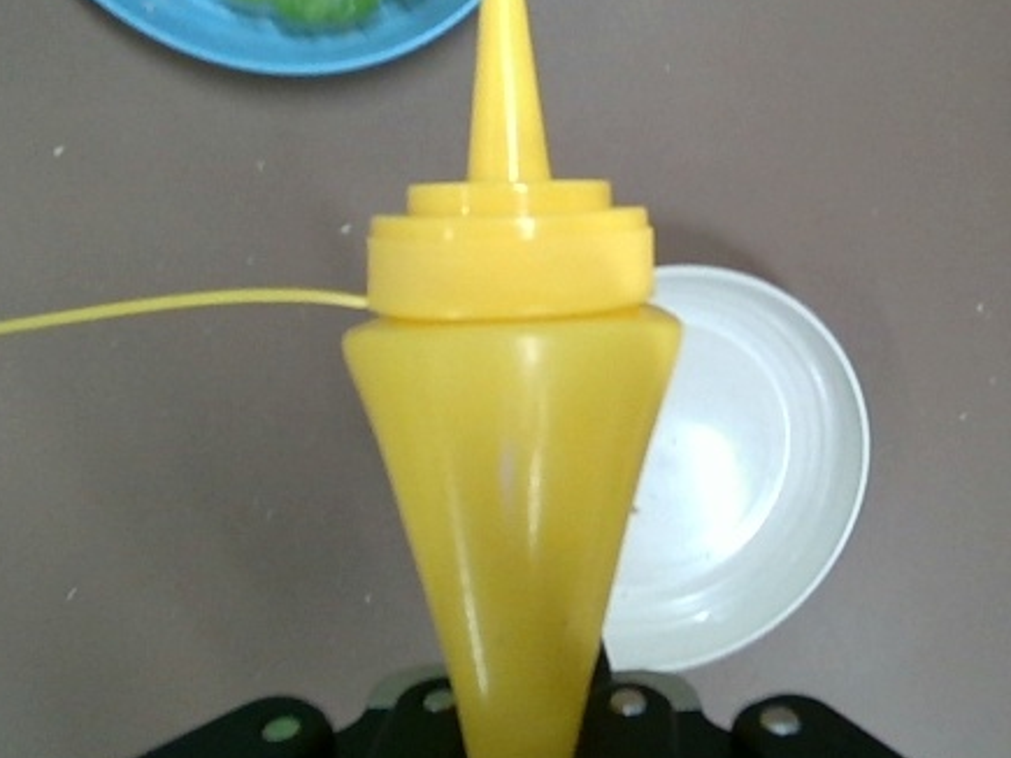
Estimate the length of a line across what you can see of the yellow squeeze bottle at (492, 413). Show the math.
Physical span ≈ 3.7 cm
Edge pixels: (356, 383), (644, 448)
Apparent span = √((644 - 356)² + (448 - 383)²) = 295 px
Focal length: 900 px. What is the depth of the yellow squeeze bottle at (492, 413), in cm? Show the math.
Depth = focal length · physical span / apparent span = 900 · 3.7 / 295 = 11.3 cm
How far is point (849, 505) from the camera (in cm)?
43.4
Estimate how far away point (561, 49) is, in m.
0.379
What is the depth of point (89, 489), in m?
0.375
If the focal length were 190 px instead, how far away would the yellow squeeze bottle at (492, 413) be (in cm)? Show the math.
Depth = focal length · physical span / apparent span = 190 · 3.7 / 295 = 2.4 cm
